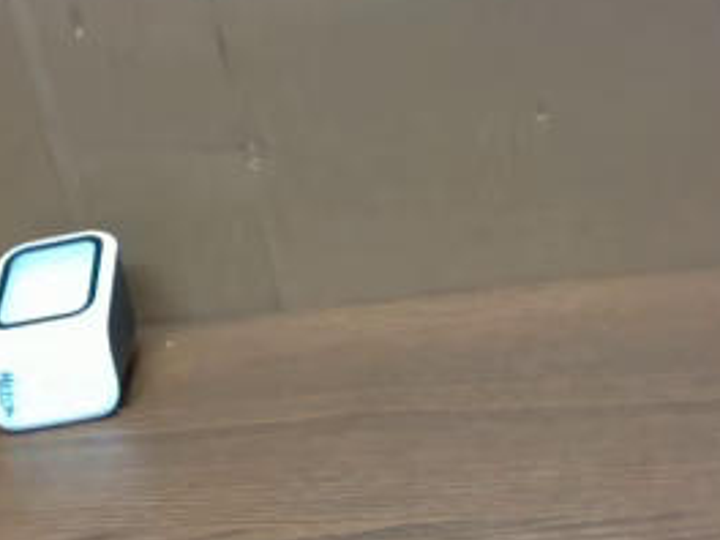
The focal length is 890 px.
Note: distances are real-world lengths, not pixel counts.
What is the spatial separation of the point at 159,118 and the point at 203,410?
0.21 m

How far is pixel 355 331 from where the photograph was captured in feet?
1.97

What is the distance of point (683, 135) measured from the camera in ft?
1.90

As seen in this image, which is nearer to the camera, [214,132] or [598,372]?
[598,372]

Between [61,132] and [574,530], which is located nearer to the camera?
[574,530]

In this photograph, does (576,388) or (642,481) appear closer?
(642,481)

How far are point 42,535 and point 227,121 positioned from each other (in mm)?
305

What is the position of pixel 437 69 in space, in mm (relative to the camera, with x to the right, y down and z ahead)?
(47, -127, 582)

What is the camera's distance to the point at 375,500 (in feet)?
1.39

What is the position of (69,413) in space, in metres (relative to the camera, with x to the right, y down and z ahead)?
(-0.183, 0.090, 0.536)

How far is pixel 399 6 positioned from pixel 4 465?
373 mm

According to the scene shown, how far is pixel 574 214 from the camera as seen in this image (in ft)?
1.99

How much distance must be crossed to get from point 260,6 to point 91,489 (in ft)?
1.05

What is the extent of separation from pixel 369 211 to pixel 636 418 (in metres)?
0.24

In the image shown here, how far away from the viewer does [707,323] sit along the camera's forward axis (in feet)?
1.75

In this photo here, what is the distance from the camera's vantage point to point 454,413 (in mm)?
487

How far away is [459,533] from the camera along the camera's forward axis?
391 millimetres

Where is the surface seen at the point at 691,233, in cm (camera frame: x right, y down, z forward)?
(21.3, -2.3, 60.1)

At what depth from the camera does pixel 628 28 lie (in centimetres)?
56.0

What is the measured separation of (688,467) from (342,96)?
31.8cm

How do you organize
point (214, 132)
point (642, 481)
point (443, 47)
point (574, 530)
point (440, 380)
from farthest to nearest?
point (214, 132)
point (443, 47)
point (440, 380)
point (642, 481)
point (574, 530)

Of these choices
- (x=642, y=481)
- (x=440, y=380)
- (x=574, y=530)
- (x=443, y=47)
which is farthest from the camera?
(x=443, y=47)

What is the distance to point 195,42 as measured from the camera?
1.947ft
